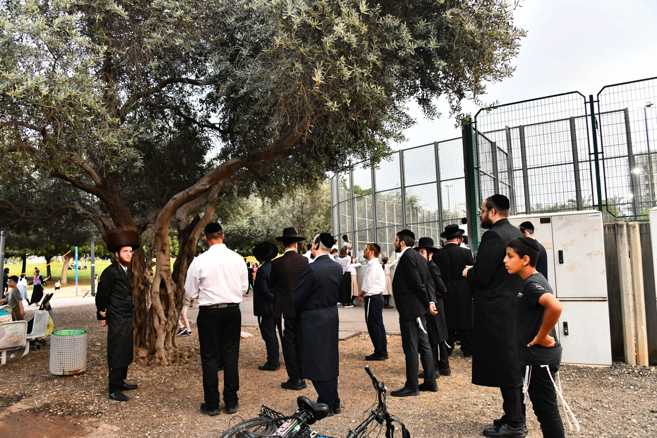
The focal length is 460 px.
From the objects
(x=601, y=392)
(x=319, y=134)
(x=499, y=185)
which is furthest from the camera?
(x=499, y=185)

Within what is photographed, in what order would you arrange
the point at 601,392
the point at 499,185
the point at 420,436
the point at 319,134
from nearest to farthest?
the point at 420,436
the point at 601,392
the point at 319,134
the point at 499,185

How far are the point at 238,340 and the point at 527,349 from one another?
323 centimetres

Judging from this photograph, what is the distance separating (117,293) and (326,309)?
2.99 m

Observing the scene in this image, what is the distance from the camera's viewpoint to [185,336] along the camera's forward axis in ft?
33.4

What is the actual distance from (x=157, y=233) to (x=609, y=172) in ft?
24.5

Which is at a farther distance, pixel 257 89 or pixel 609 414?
pixel 257 89

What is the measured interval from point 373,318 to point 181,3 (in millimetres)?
5635

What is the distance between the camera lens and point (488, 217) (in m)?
4.63

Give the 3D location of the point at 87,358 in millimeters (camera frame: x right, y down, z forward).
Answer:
(-4288, 2483, 8188)

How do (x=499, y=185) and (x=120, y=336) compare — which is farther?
(x=499, y=185)

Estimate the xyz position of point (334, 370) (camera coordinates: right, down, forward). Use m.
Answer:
(0.07, 1.59, 4.83)

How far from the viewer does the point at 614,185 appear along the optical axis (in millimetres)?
7574

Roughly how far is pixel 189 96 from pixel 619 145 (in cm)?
756

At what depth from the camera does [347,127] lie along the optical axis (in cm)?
697

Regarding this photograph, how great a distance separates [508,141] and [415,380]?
522 cm

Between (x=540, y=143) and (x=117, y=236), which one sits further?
(x=540, y=143)

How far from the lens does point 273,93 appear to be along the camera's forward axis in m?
6.16

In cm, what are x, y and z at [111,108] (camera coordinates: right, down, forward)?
(-307, -156, 652)

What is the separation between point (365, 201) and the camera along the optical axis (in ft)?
56.2

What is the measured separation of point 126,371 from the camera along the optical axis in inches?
239

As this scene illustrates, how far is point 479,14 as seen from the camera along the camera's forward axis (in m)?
6.09

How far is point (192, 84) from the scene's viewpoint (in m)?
7.92
